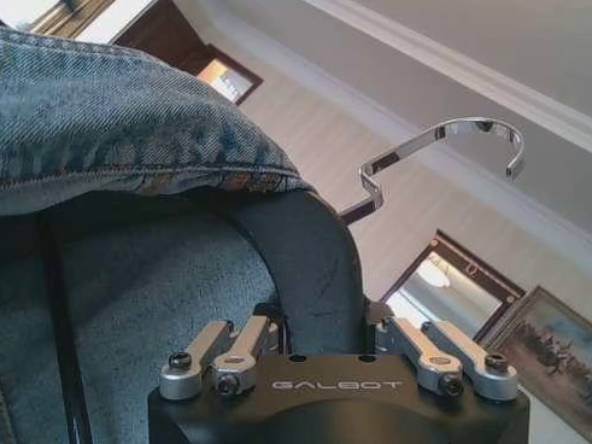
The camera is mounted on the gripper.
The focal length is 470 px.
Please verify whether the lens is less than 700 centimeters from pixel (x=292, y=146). Yes.
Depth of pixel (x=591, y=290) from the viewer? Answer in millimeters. 3186 millimeters.
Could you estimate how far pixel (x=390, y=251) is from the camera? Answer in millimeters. 3697 millimeters.
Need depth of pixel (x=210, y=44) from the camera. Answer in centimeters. 511.6 centimeters.
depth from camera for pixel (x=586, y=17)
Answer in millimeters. 2038 millimeters.
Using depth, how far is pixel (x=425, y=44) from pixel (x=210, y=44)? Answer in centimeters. 283.9 centimeters.
